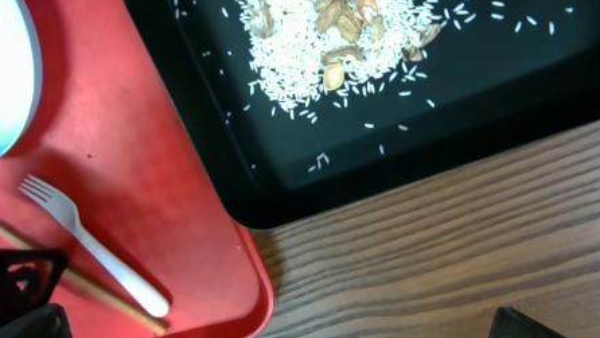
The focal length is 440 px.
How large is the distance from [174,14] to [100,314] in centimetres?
27.0

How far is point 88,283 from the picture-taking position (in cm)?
37.4

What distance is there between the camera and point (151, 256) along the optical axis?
13.89 inches

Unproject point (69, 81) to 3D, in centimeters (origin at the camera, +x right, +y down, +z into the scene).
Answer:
(-17.3, -6.6, 31.8)

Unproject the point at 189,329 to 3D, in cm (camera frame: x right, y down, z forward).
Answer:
(-9.5, 13.7, 36.8)

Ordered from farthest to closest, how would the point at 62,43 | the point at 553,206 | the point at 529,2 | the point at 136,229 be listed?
the point at 136,229, the point at 62,43, the point at 553,206, the point at 529,2

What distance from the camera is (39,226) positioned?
14.38 inches

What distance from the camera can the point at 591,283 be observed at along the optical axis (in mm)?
296

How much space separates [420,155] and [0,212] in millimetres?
353

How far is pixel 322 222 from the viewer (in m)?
0.318

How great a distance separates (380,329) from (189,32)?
257mm

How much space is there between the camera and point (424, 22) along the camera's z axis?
26.2 centimetres

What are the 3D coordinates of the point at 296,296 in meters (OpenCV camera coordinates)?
(-0.003, 0.100, 0.341)

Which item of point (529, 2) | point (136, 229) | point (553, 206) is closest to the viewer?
point (529, 2)

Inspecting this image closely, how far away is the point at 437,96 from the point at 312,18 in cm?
9.1

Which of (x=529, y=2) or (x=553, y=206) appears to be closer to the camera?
(x=529, y=2)

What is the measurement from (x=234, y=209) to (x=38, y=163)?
0.595ft

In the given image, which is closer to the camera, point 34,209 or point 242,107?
point 242,107

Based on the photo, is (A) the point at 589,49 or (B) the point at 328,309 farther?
(B) the point at 328,309

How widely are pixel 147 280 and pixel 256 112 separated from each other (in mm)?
176

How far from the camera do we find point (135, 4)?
258 mm

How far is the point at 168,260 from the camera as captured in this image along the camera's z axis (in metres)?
0.351

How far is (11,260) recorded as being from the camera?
0.305 metres
